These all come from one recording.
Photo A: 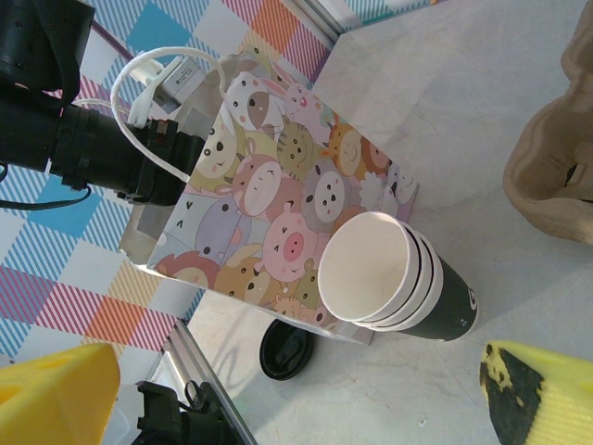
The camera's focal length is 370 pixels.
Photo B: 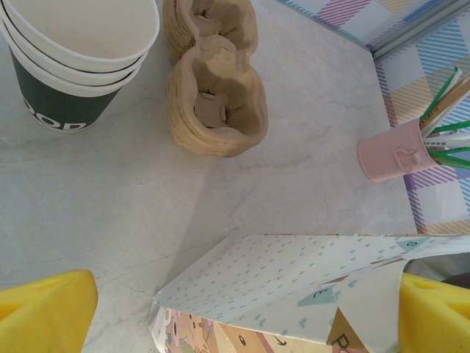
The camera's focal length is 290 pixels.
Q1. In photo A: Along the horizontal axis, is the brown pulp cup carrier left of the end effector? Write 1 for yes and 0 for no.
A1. 0

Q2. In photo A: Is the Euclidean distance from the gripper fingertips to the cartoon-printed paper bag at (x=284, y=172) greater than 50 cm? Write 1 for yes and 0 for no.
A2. 0

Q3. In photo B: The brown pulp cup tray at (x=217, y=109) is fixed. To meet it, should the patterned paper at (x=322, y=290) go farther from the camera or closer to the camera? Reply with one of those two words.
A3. farther

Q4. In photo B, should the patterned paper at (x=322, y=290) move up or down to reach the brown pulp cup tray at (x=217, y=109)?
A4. up

